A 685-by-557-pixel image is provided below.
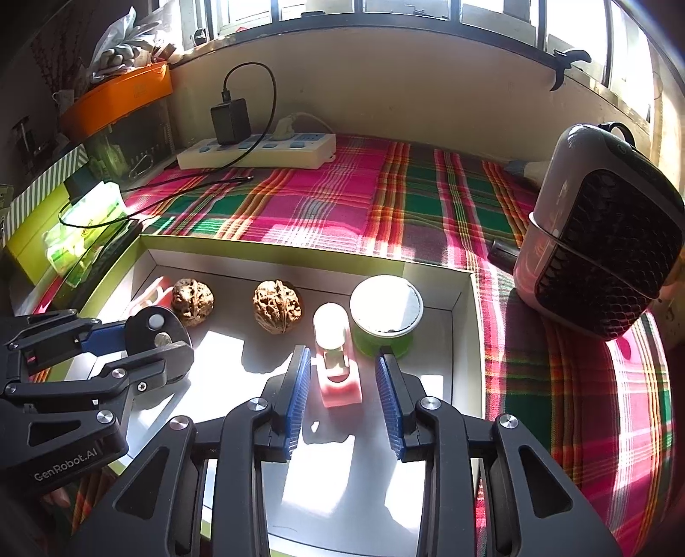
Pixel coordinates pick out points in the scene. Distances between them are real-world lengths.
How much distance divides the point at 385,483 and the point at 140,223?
318 mm

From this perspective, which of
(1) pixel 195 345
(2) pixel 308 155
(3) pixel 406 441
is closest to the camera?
(3) pixel 406 441

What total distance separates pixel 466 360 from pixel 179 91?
0.627 meters

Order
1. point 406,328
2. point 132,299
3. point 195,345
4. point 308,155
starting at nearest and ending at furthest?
point 406,328 < point 195,345 < point 132,299 < point 308,155

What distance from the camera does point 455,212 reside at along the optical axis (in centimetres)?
23.3

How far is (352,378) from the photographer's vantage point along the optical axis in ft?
0.359

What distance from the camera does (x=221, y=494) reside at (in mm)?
41

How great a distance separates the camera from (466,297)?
0.428 ft

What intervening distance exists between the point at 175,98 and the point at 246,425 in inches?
23.59

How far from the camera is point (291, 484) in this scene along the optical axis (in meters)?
0.095

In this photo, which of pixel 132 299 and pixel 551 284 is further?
pixel 132 299

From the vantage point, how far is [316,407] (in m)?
0.121

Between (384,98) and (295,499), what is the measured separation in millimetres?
457

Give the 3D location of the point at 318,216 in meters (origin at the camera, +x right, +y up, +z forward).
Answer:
(-0.019, 0.062, 0.223)

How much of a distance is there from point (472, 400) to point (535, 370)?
7.1cm

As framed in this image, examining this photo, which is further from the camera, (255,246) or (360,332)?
(255,246)

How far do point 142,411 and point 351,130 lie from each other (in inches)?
17.49

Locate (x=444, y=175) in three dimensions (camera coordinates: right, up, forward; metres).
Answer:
(0.129, 0.138, 0.288)

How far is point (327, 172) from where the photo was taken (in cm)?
28.8

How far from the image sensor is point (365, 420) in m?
0.116

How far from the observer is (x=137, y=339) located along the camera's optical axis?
0.381 feet

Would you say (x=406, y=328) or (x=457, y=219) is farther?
(x=457, y=219)

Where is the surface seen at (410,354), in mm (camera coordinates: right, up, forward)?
(38, -36, 137)
